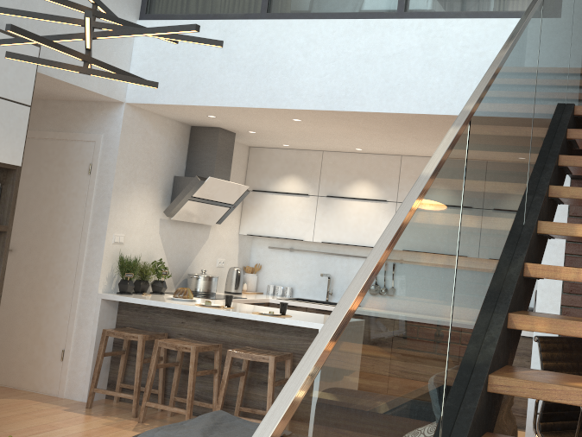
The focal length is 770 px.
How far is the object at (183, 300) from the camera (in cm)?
627.9
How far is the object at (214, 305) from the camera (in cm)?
598.1
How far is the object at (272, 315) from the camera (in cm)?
578.2
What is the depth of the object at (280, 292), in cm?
815.9
